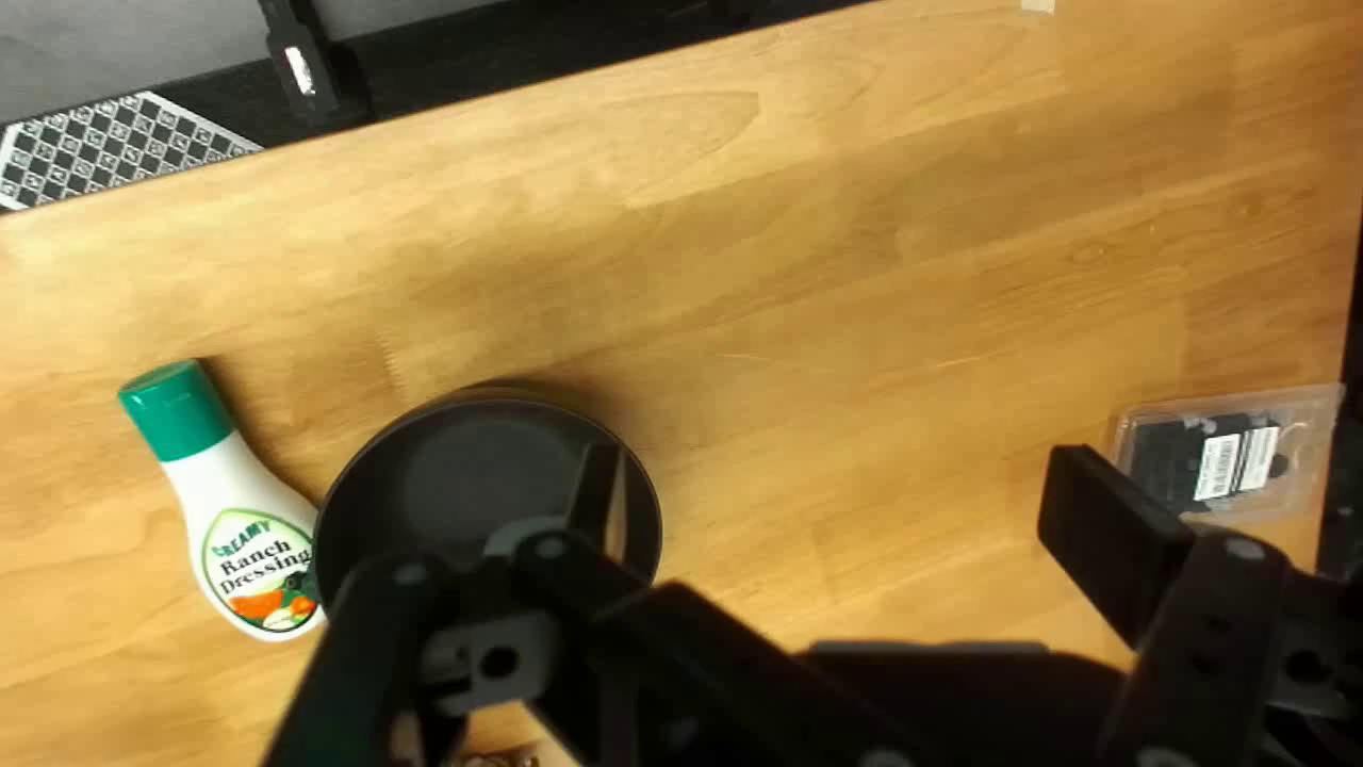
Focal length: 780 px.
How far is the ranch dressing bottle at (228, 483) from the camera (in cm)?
39.0
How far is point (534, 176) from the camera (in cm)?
39.8
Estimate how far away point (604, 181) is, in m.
0.41
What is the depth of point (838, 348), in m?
0.48
